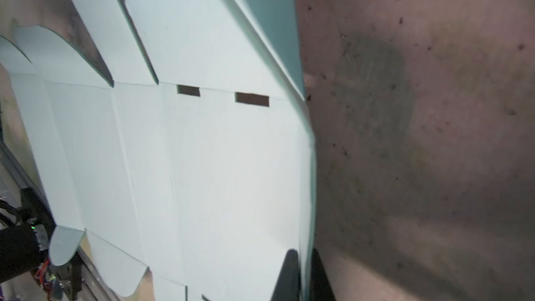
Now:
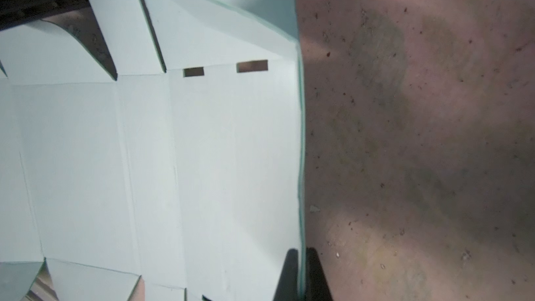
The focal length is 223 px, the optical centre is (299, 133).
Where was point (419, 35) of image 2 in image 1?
[428, 52]
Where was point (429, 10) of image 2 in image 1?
[439, 13]
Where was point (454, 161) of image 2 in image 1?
[513, 241]
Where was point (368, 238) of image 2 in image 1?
out of view
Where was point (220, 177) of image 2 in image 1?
[216, 242]
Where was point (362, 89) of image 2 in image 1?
[355, 137]
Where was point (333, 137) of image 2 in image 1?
[328, 199]
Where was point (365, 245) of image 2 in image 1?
out of view
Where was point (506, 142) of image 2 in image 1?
out of view
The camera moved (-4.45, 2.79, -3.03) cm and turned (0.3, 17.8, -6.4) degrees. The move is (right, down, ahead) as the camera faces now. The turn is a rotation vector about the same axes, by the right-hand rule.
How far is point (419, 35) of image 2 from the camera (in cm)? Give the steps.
Match in image 1: (428, 52)
Lens distortion: small, but non-square pixels can throw off triangulation
Estimated depth ≈ 12.5 cm
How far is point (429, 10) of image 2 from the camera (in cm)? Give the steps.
Match in image 1: (439, 13)
Lens distortion: small, but non-square pixels can throw off triangulation
Estimated depth ≈ 12.3 cm
